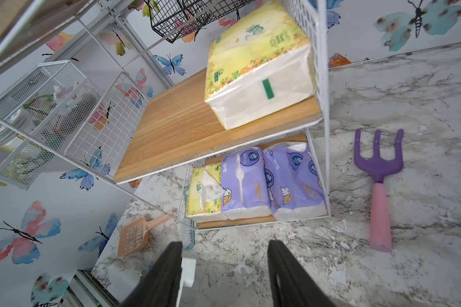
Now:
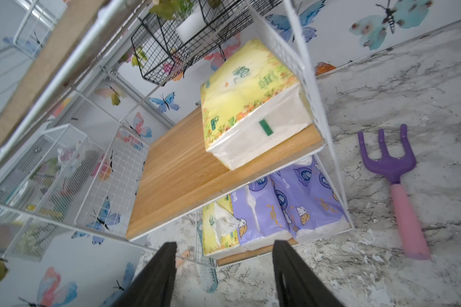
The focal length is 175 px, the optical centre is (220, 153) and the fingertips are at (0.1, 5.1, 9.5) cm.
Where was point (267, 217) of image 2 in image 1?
[251, 191]
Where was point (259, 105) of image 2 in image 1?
[266, 62]
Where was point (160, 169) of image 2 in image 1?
[156, 123]
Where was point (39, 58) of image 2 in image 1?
out of view
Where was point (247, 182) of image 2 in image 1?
[239, 145]
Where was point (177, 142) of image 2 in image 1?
[177, 99]
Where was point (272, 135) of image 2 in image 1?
[273, 99]
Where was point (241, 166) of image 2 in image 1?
[236, 127]
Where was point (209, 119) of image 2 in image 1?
[213, 72]
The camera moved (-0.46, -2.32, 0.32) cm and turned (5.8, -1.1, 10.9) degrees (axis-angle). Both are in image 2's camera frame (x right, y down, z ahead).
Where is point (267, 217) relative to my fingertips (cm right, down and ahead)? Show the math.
Match in image 1: (251, 191)
Lens distortion: small, but non-square pixels can throw off triangulation
Estimated depth ≈ 33.5 cm
Right of the camera ≈ 9.0 cm
Down from the camera ≈ 11.4 cm
Offset = (right, down, depth) - fingertips = (9.0, 11.4, 33.5) - (0.1, 5.1, 9.5) = (8.9, 6.3, 24.0) cm
Between the fingers? no
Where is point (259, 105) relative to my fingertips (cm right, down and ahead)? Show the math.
Match in image 1: (266, 62)
Lens distortion: small
With the camera's turn undone = (266, 62) rotated by (-5.8, 1.1, -10.9) degrees = (252, 76)
Shift in y = 76 - 105 = -29 px
Pixels from centre = 76 - 153 = -77 px
Depth = (focal length × move down - pixels from centre × move ahead) / shift = (175 × (-2.32) - (-77) × 0.32) / (-29) = (-406 - (-24.64)) / (-29) = -381.36 / (-29) = 13.2 cm
Right of the camera ≈ 3.0 cm
Down from the camera ≈ -3.3 cm
Offset = (right, down, depth) - fingertips = (3.0, -3.3, 13.2) - (0.1, 5.1, 9.5) = (2.9, -8.4, 3.7) cm
Between the fingers? no
